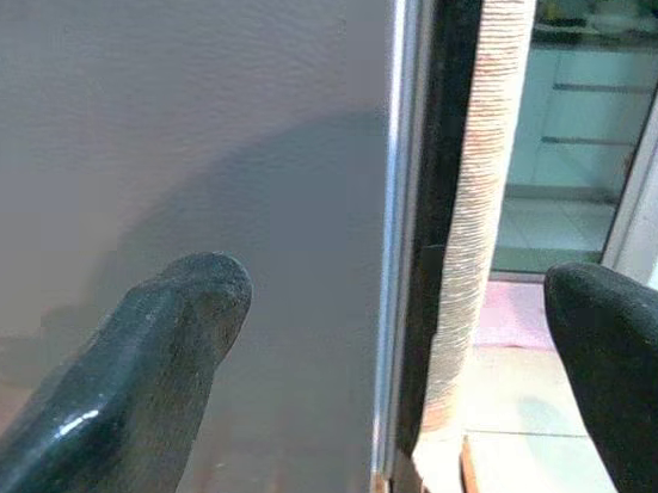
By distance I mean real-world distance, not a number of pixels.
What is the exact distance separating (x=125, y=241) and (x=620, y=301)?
0.594ft

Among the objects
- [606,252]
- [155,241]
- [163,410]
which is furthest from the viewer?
[606,252]

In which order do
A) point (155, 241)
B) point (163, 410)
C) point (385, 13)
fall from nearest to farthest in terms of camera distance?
point (163, 410) < point (385, 13) < point (155, 241)

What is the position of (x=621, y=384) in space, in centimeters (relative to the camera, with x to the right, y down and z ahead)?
(4.4, 2.1, 7.2)

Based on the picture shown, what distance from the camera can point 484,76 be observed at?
16.1cm

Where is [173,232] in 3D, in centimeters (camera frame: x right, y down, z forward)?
(-6.3, -0.6, 19.8)

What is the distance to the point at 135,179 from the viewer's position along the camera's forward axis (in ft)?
0.612

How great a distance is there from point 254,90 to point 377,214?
64 millimetres

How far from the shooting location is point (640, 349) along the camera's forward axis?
68 mm

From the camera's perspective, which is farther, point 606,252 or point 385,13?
point 606,252

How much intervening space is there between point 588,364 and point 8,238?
0.216 m

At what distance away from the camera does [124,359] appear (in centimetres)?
6.2

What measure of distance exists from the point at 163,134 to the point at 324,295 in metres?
0.090

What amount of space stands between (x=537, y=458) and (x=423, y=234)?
1.083m

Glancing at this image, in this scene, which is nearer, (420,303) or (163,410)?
(163,410)

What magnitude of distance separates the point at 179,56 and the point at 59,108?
0.050 meters

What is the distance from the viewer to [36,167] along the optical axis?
0.186 metres

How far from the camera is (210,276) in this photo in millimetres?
87

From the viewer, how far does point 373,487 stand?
275mm

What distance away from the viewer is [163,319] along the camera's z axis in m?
0.069

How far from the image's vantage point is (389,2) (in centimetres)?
14.9

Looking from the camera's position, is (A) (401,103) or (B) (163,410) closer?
(B) (163,410)

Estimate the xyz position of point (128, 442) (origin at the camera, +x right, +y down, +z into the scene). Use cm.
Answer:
(-2.4, 2.4, 6.0)
